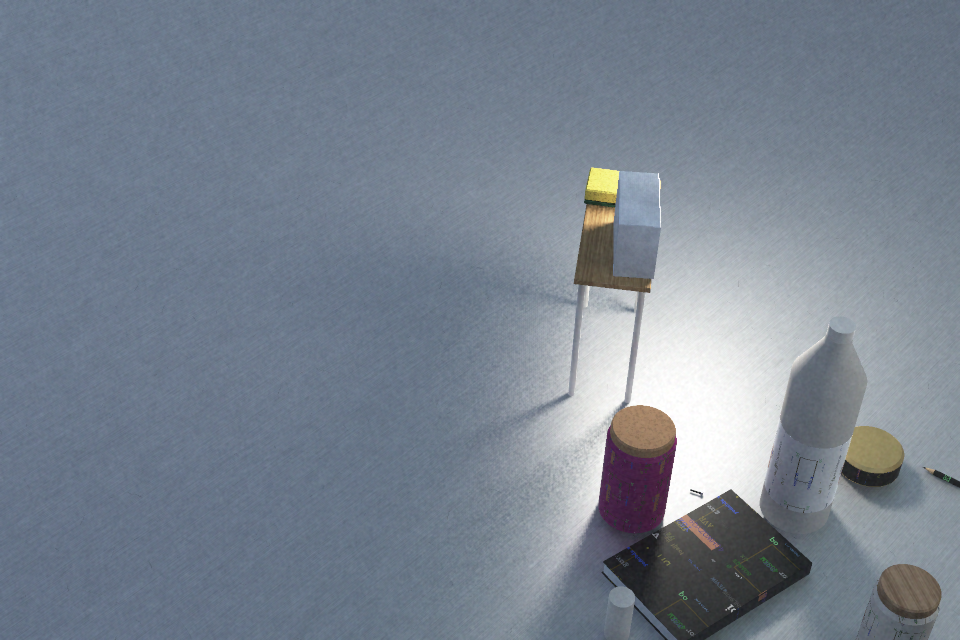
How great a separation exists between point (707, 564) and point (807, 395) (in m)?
0.244

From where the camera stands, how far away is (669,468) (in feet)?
5.409

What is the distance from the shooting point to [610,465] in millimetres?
1653

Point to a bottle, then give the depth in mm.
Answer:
[814, 431], 1600 mm

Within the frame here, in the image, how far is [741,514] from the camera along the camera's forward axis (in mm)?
1710

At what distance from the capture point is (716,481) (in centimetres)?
178.0

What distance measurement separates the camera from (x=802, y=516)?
1.694m

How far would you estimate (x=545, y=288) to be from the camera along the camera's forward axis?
2069 mm

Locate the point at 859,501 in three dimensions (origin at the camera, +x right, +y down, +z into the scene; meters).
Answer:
(0.490, 0.234, 1.760)

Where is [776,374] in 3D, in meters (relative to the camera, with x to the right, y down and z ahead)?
(0.421, 0.077, 1.938)

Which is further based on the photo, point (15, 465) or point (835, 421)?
point (15, 465)

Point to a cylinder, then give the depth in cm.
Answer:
(619, 613), 154.6 cm

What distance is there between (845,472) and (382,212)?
0.849 meters

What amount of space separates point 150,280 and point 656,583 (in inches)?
35.86

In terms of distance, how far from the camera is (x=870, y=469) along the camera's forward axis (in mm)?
1757

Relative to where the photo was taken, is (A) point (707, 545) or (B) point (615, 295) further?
(B) point (615, 295)

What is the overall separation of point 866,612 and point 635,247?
514mm

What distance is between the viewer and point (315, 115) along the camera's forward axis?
7.928 ft

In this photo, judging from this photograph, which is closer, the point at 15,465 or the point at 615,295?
the point at 15,465
